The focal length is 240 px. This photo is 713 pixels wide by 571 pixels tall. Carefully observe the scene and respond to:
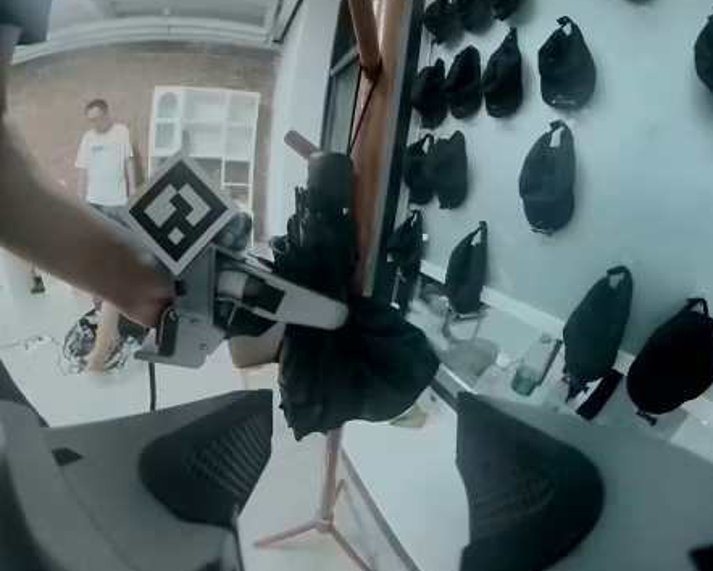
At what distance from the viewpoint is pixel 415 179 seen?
84.3cm

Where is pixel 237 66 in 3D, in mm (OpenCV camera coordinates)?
(-1231, -2218, 1825)

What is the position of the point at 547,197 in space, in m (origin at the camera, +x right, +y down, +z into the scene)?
(0.442, -0.200, 0.455)

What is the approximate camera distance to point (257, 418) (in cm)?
8.3

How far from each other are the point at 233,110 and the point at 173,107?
22.74 inches

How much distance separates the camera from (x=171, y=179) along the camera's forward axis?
134mm

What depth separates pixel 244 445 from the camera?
0.073 metres

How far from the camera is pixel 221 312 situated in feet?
0.707

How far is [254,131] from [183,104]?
748mm

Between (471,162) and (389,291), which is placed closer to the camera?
(471,162)

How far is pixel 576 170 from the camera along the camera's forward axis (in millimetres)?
419

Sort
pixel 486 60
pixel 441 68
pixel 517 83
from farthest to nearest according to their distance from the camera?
1. pixel 441 68
2. pixel 486 60
3. pixel 517 83

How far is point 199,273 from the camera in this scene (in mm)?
153

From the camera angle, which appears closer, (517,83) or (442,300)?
(517,83)

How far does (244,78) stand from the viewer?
6.234 feet

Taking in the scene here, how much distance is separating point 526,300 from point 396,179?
66.3 centimetres

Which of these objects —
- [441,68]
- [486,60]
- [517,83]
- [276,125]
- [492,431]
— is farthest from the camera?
[276,125]

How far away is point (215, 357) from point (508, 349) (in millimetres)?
1544

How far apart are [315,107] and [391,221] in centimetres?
122.8

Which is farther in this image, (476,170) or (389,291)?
(389,291)

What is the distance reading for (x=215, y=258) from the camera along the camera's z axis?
0.159m

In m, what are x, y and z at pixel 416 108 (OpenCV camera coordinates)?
(0.226, -0.665, 0.776)

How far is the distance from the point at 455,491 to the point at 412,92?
1.297 metres
